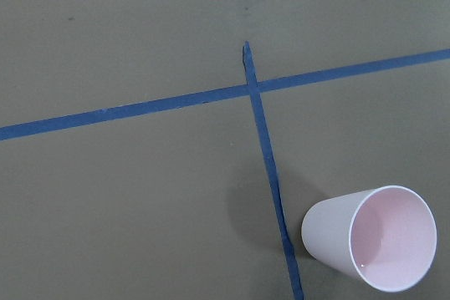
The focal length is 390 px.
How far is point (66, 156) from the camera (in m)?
0.315
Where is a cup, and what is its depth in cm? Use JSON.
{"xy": [375, 234], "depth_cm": 34.6}
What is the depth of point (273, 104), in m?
0.356
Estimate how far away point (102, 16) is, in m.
0.321
